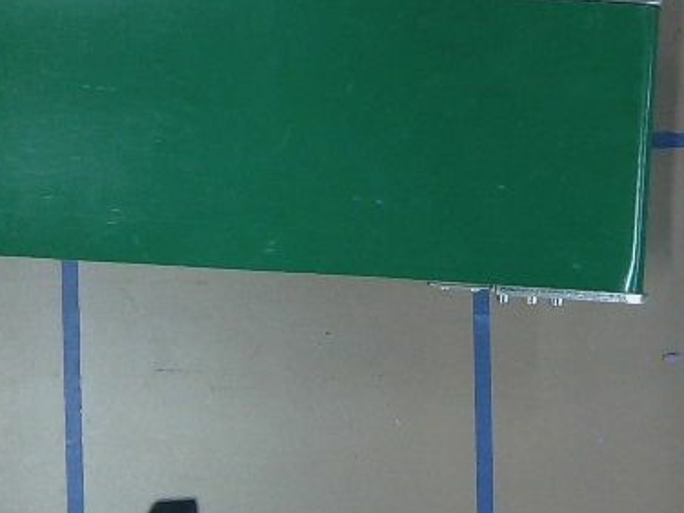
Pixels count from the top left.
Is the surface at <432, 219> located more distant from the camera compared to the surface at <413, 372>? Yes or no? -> no
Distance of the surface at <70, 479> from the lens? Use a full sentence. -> The z-distance from the camera to the surface at <70, 479> is 0.527 m.
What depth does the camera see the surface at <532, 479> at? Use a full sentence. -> The z-distance from the camera to the surface at <532, 479> is 0.517 m.
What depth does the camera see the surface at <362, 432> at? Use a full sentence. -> The photo places the surface at <362, 432> at a depth of 0.518 m.
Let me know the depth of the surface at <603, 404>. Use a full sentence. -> Relative to the camera, the surface at <603, 404> sits at a depth of 0.511 m.
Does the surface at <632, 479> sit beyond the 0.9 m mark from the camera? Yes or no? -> no
